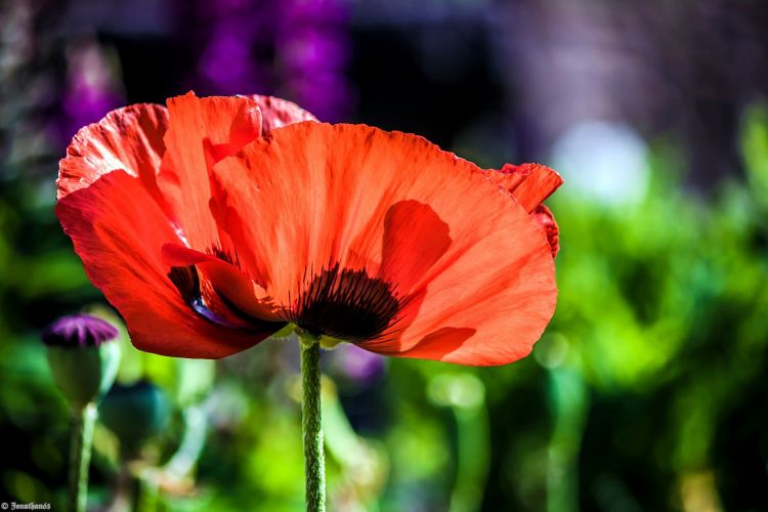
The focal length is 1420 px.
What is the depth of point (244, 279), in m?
0.34
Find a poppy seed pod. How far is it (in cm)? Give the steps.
Position in the image: (82, 356)
Edge pixels: (76, 314), (88, 402)
Apparent span = sqrt((88 - 76)^2 + (402 - 314)^2) = 89 px
Real span ≈ 2.4 cm
Depth = focal length * real span / apparent span = 1420 * 2.4 / 89 = 38.3 cm
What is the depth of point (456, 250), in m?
0.34
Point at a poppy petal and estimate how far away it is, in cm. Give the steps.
Position in the image: (371, 212)
Edge pixels: (223, 160), (552, 310)
Apparent span = sqrt((552 - 223)^2 + (310 - 160)^2) = 362 px
Real span ≈ 8.8 cm
Depth = focal length * real span / apparent span = 1420 * 8.8 / 362 = 34.5 cm
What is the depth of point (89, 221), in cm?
33.7
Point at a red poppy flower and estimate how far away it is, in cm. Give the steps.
Position in the image: (306, 232)
Edge pixels: (60, 196), (552, 273)
Apparent span = sqrt((552 - 60)^2 + (273 - 196)^2) = 498 px
Real span ≈ 12.2 cm
Depth = focal length * real span / apparent span = 1420 * 12.2 / 498 = 34.8 cm
